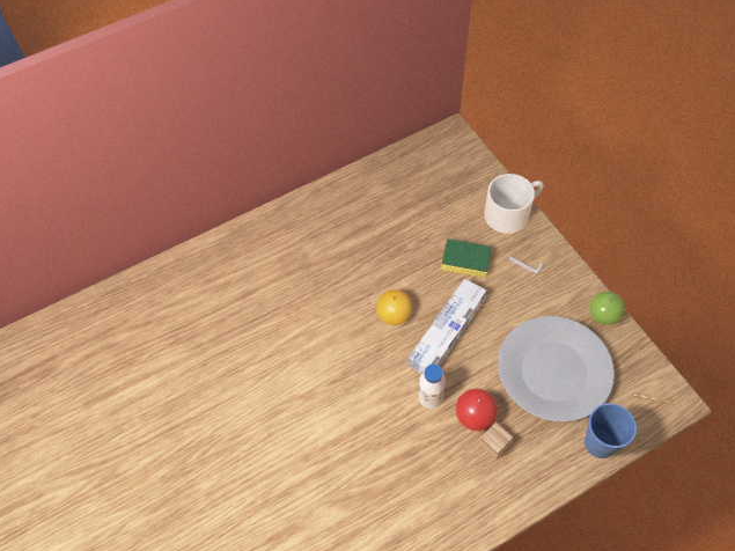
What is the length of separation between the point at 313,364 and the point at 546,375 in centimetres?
42.7

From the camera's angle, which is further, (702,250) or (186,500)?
(702,250)

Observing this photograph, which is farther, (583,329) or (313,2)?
(583,329)

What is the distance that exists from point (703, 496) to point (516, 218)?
1.077 meters

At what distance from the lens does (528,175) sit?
8.827 ft

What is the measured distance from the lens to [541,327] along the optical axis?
149.4 centimetres

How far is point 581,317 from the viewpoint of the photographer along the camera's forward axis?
4.983ft

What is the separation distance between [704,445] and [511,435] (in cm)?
109.8

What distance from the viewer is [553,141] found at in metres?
2.760

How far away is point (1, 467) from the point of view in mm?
1403

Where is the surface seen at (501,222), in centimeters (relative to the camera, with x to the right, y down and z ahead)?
(26.6, -10.4, 159.3)

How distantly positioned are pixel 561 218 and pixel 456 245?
3.699ft

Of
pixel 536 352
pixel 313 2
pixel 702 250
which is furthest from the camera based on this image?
pixel 702 250

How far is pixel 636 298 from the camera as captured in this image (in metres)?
2.443

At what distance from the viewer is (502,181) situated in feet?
5.286

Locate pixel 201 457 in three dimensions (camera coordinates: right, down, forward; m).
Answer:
(-0.289, 0.318, 1.401)

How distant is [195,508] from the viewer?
4.452 ft

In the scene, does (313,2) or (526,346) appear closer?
(313,2)

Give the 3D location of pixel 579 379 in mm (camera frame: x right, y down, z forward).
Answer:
(383, 187, 1451)

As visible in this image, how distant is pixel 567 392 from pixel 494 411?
0.514 ft

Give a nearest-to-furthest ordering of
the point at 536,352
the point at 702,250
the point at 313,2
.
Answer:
the point at 313,2 < the point at 536,352 < the point at 702,250

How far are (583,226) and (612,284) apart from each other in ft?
0.733

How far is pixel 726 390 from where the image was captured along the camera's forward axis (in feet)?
7.493
